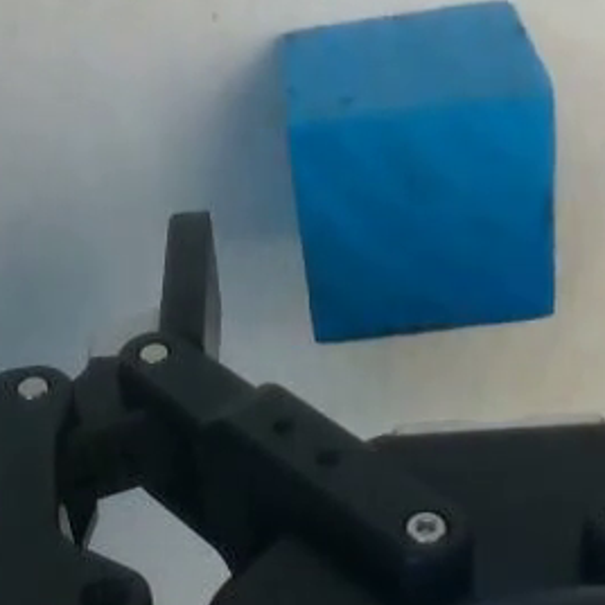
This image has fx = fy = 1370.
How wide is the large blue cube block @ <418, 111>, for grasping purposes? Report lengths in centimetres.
4.9 cm
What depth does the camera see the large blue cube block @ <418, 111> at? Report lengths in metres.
0.255 m
